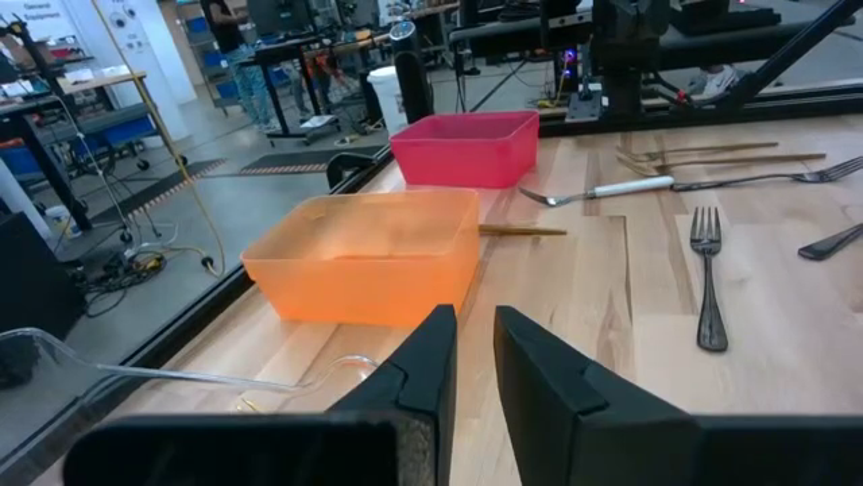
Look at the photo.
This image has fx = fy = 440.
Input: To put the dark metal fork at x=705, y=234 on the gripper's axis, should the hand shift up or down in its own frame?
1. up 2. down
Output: 2. down
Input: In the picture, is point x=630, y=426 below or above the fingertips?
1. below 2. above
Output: 1. below
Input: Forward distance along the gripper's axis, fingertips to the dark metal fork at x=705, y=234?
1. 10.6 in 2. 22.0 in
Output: 1. 10.6 in
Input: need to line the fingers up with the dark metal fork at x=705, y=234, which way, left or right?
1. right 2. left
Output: 1. right
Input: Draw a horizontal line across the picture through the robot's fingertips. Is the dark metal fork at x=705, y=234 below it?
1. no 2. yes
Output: 1. no
